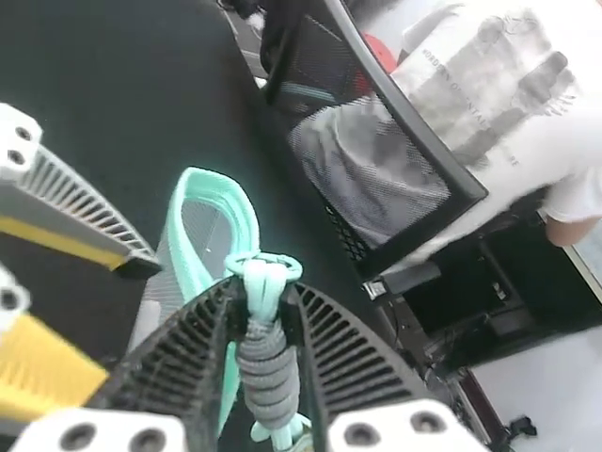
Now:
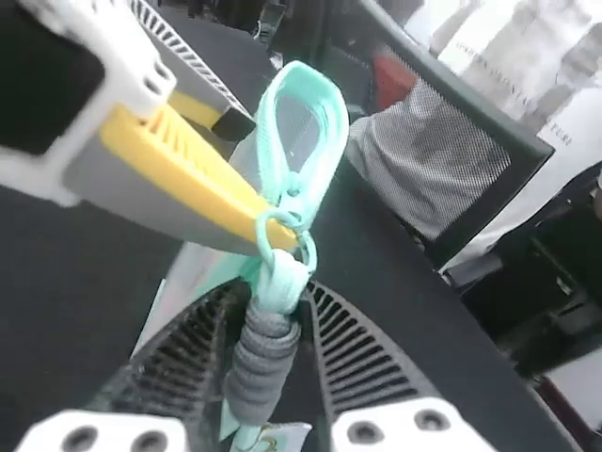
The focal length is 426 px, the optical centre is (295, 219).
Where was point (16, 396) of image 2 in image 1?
out of view
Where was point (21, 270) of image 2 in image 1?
out of view
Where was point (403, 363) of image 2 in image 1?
on the gripper
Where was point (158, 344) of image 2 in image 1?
on the gripper
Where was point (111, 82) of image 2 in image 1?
out of view
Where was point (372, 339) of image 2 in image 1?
on the gripper
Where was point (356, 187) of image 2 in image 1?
[305, 193]
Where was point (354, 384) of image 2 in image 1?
on the gripper
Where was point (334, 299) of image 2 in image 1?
on the gripper
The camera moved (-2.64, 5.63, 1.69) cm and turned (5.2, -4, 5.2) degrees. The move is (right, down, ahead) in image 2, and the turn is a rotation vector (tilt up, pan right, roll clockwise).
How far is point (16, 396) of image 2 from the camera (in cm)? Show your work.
In image 1: out of view, so can't triangulate
Depth ≈ 24.6 cm
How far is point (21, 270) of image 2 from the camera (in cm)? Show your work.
In image 1: out of view, so can't triangulate
Depth ≈ 29.2 cm
